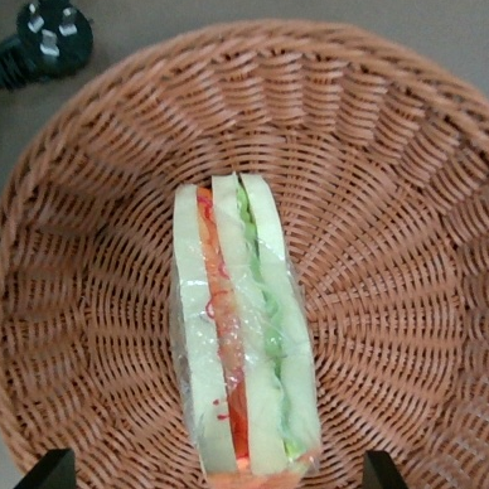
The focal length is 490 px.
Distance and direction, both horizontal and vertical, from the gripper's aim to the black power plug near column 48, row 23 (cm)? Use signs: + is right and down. -9.5, -17.8
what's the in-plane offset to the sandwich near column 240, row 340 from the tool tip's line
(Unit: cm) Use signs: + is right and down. 0.5, -3.3
